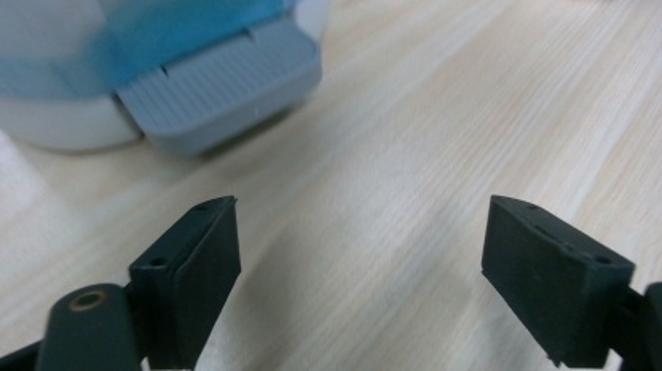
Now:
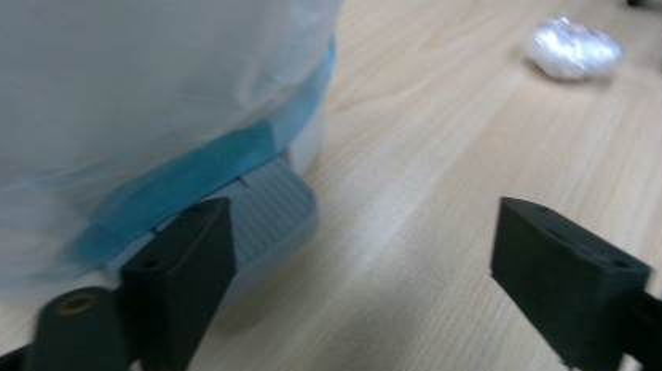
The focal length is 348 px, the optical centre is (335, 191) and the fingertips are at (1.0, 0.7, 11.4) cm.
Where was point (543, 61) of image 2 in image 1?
out of view
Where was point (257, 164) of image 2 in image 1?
[264, 18]
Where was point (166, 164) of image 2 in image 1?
out of view
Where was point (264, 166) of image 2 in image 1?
[270, 25]
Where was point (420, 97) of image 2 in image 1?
out of view
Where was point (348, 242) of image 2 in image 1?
[346, 114]
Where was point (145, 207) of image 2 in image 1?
[156, 37]
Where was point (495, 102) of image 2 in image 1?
[499, 3]
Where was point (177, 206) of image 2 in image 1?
[188, 45]
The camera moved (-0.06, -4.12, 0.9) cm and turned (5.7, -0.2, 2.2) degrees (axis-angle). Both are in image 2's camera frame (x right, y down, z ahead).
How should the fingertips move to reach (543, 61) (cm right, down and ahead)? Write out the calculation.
Match in image 1: out of view, so can't triangulate
Estimated depth ≈ 21.3 cm
Right of the camera ≈ 12.9 cm
Down from the camera ≈ -8.1 cm
Offset = (right, down, depth) - fingertips = (12.9, -8.1, 21.3) - (1.0, 0.7, 11.4) = (11.9, -8.8, 9.9) cm
Between the fingers? no
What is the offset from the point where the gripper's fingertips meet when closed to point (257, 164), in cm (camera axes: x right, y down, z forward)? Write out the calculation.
Match in image 1: (264, 18)
Lens distortion: small
Corrected for the turn = (264, 18) rotated by (-5.7, 0.2, -2.2) degrees = (263, 62)
Disparity in y = 62 - 164 = -102 px
Pixels from centre = 62 - 191 = -129 px
Depth = (focal length × move down - pixels from centre × move ahead) / disparity = (348 × (-4.12) - (-129) × 0.9) / (-102) = (-1433.76 - (-116.1)) / (-102) = -1317.66 / (-102) = 12.9 cm
Right of the camera = (x - centre x) × depth / focal length = (257 - 335) × 12.9 / 348 = -2.9 cm
Down from the camera = (y - centre y) × depth / focal length = (164 - 191) × 12.9 / 348 = -1.0 cm
Offset = (right, down, depth) - fingertips = (-2.9, -1.0, 12.9) - (1.0, 0.7, 11.4) = (-3.9, -1.7, 1.5) cm
Between the fingers? no
